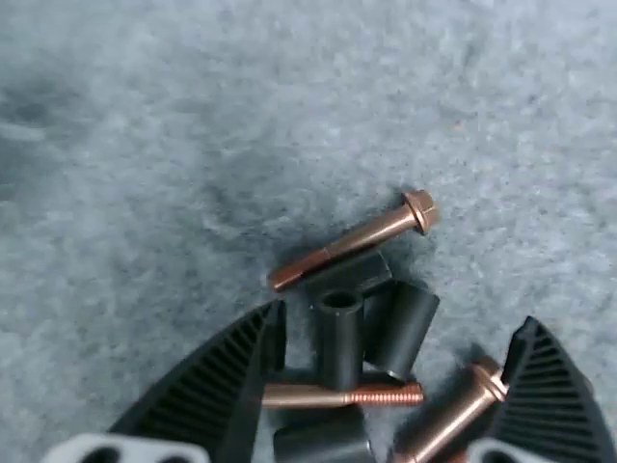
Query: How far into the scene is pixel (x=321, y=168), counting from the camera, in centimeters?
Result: That's 19.6 cm.
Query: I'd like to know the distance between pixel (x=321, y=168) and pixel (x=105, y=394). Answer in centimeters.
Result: Roughly 13.0 cm in a straight line.
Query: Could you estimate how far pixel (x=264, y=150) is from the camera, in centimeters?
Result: 20.1 cm from the camera.
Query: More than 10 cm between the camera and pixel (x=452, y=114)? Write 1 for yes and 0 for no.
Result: 1
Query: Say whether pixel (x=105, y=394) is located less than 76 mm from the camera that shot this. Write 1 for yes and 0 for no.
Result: 0
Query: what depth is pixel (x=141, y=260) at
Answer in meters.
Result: Somewhere near 0.192 m.
